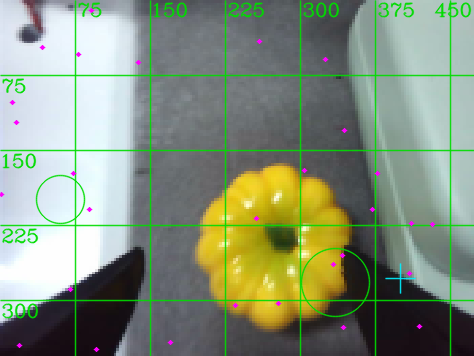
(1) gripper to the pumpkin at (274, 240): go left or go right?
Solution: right
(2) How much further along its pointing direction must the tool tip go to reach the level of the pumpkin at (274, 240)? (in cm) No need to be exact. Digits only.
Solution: 3
